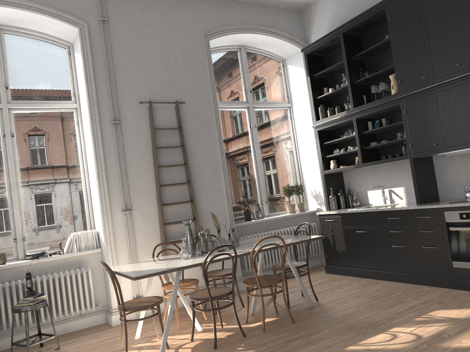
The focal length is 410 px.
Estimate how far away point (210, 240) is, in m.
4.557
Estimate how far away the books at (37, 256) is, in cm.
493.1
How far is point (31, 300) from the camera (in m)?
4.362
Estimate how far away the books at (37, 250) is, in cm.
495.3
